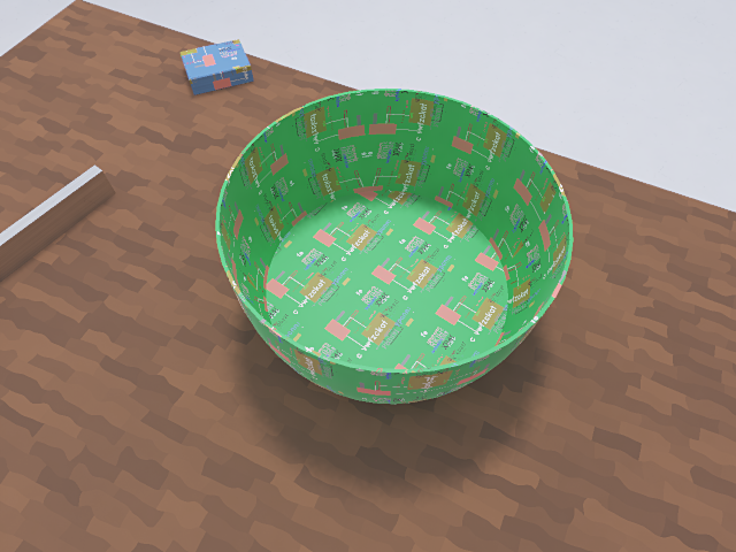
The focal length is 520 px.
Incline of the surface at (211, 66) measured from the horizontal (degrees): 0
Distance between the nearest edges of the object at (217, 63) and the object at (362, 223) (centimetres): 14.7
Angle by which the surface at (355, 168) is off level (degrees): 76
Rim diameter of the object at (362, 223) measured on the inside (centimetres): 18.7
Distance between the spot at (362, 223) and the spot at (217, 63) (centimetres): 20.4
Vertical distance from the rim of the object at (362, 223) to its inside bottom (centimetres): 8.2
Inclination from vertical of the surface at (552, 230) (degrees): 2
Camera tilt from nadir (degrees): 31
